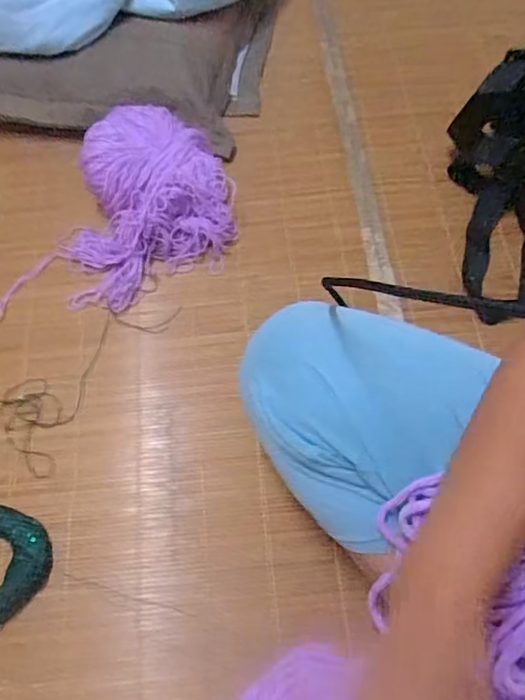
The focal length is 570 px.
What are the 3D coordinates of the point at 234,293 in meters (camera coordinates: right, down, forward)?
(-0.034, -0.065, 0.641)

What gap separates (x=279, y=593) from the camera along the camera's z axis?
50.1cm

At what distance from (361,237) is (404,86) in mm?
317

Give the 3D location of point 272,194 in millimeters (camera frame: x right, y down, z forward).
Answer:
(10, -196, 710)

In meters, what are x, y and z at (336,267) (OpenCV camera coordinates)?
(0.084, -0.098, 0.671)

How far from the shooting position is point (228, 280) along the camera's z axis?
2.125 ft

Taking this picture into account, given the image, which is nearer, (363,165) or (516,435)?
(516,435)

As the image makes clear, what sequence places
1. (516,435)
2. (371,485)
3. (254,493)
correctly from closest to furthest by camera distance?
(516,435), (371,485), (254,493)

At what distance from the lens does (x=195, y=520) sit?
526 mm

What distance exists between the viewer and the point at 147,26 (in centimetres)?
71.8

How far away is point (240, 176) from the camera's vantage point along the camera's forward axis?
27.85 inches

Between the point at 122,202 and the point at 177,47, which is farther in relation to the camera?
the point at 177,47

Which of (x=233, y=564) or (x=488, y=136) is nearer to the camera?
(x=233, y=564)

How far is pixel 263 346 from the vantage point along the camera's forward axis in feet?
1.528

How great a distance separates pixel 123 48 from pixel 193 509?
1.888ft

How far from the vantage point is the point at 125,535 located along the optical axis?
0.519m

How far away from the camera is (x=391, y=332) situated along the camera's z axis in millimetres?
434

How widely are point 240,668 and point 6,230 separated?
1.790 feet

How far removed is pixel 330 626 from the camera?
1.597ft

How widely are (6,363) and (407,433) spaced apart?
16.53 inches

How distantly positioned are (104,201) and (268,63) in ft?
1.148

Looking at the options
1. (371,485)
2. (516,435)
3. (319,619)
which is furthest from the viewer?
(319,619)

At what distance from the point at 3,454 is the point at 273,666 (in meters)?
0.318
